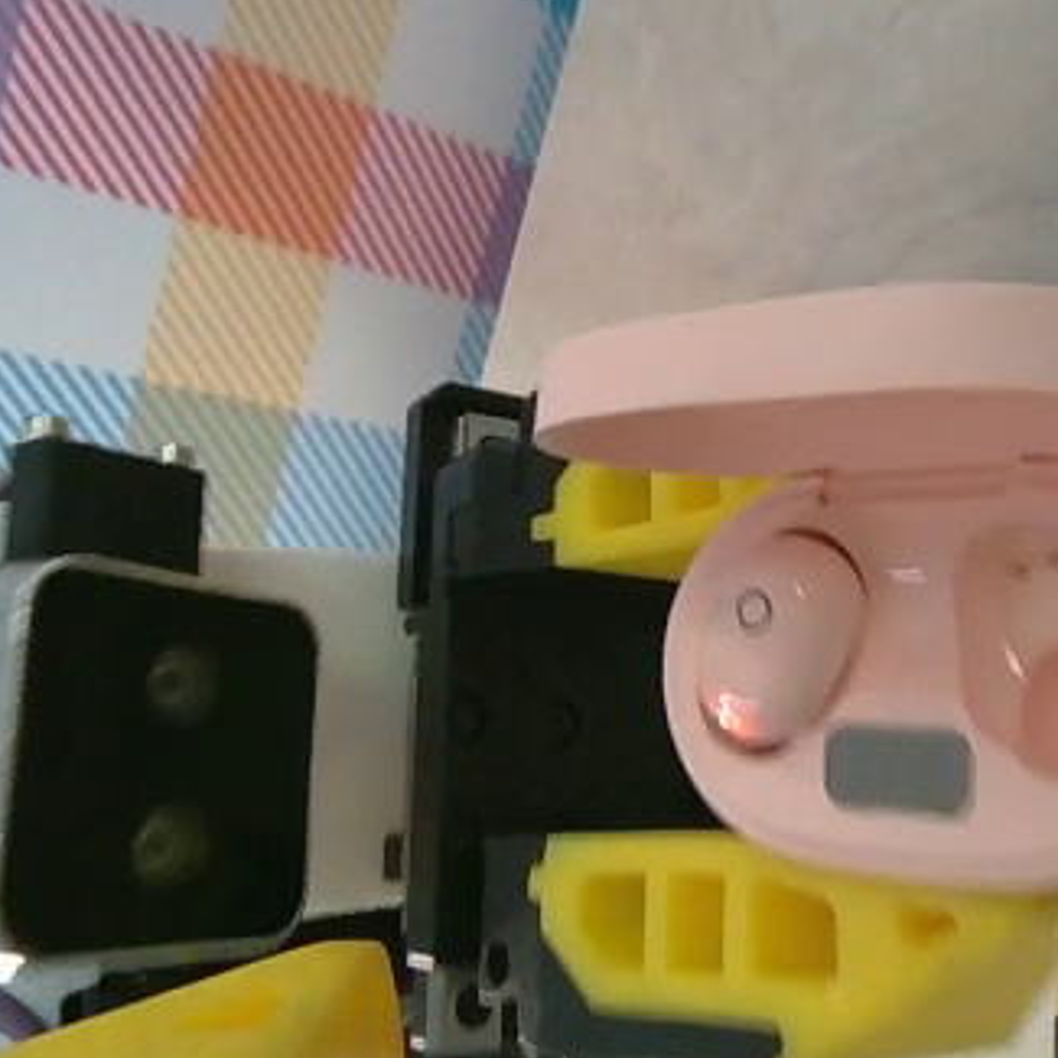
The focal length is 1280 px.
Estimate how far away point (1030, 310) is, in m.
0.094
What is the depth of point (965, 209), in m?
0.456
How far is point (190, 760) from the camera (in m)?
0.141
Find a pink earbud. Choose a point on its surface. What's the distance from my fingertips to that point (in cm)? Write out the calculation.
Where the fingertips would meet: at (724, 1007), depth ≈ 9.3 cm
Pink earbud: at (789, 610), depth ≈ 12.8 cm
Ahead = object depth − fingertip depth = 12.8 − 9.3 = 3.5 cm
Right of the fingertips ≈ 0.7 cm
Down from the fingertips ≈ -2.7 cm
Straight-line distance = √(ahead² + right² + down²) = √(3.5² + 0.7² + (-2.7)²) = 4.5 cm
